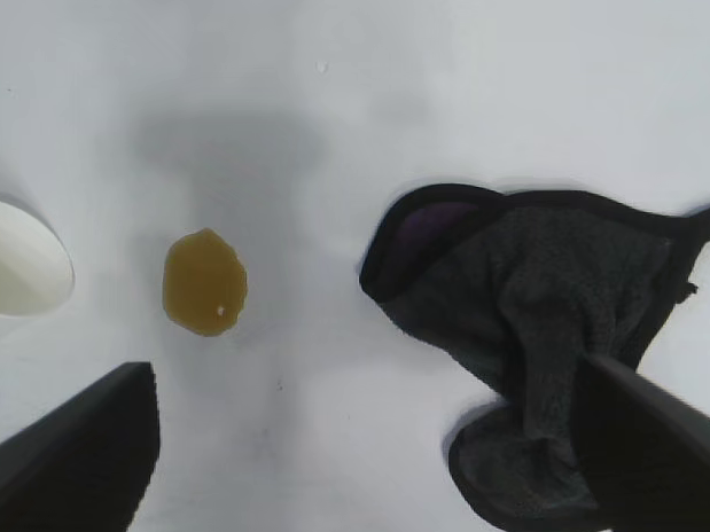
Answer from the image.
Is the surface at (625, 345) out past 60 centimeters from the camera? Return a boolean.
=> False
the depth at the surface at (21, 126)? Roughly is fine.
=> About 34 centimeters from the camera.
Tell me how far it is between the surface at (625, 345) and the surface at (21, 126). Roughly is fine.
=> ~34 centimeters
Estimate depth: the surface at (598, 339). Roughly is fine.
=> It's about 23 centimeters away.
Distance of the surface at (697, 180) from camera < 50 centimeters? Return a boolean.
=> True
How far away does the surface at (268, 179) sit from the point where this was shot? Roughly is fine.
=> 30 centimeters or so.
